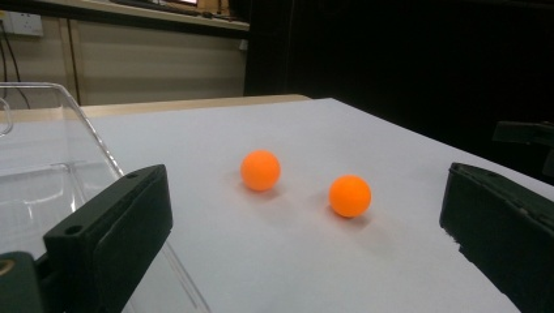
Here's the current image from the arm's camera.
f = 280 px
range to pixel (363, 65):
1078 millimeters
Distance (pixel (101, 253), pixel (191, 253)):
157 millimeters
pixel (197, 84) vs pixel (32, 52) nearer camera:
pixel (32, 52)
estimated depth of pixel (284, 140):
419 millimeters
pixel (101, 253) camera distance:
56 millimeters
